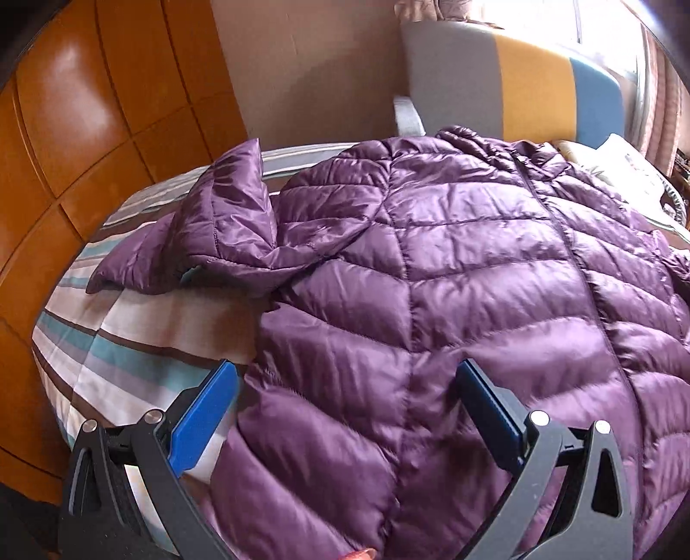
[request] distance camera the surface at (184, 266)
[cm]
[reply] approx. 17.7 centimeters
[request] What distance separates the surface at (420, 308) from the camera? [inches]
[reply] approx. 5.6 inches
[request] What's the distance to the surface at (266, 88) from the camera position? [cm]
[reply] approx. 109.9 centimeters
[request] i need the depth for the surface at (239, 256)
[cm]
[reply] approx. 14.9 centimeters
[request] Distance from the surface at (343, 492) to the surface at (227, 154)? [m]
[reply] approx. 0.274 meters
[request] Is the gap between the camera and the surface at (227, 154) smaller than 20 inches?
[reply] yes
